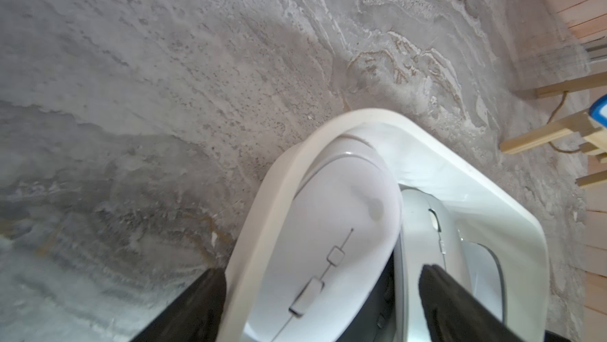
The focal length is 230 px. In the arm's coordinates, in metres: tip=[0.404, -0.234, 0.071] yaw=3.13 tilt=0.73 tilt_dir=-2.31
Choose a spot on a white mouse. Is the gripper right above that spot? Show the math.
White mouse: at (336, 239)
Where the gripper would land: (323, 274)
Error right in the image: about 0.005 m
Error up in the image: about 0.014 m
Image right, in the arm's axes = (cos(yaw), sin(yaw)) = (cos(3.13), sin(3.13)) = (-1.000, 0.012)
Image up, in the arm's axes = (-sin(yaw), cos(yaw)) = (-0.012, -1.000)
Move = error right * image right + error up * image up = 0.005 * (-1.000, 0.012) + 0.014 * (-0.012, -1.000) = (-0.005, -0.014) m
Target = tip + move = (0.404, -0.234) + (-0.005, -0.014) = (0.399, -0.248) m
Length of the move = sqrt((-0.005)^2 + (-0.014)^2) = 0.015 m
Lined up (within 0.02 m)? 0.015 < 0.02, so yes
